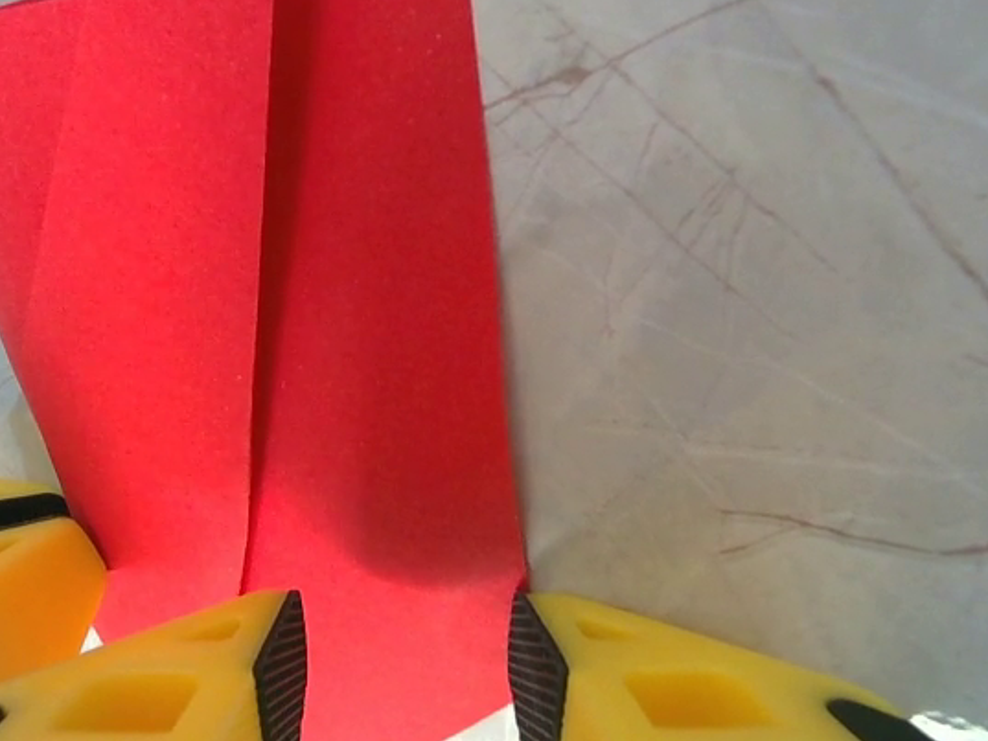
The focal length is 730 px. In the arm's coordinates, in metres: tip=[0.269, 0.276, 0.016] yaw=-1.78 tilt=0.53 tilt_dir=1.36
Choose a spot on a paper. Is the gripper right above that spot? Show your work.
Paper: pixel (243, 157)
Where the gripper would land: (430, 595)
Offset right in the image ≈ -0.023 m
Offset up in the image ≈ 0.056 m
Image right, in the arm's axes = (cos(yaw), sin(yaw)) = (cos(-1.78), sin(-1.78)) = (-0.208, -0.978)
Image up, in the arm's axes = (-sin(yaw), cos(yaw)) = (0.978, -0.208)
Move = offset right × image right + offset up × image up = -0.023 × (-0.208, -0.978) + 0.056 × (0.978, -0.208) = (0.060, 0.011) m
Goal = tip + move = (0.269, 0.276) + (0.060, 0.011) = (0.329, 0.287) m
Distance to move = √(0.060² + 0.011²) = 0.061 m
Lined up (within 0.02 m)? 0.061 ≥ 0.02, so no
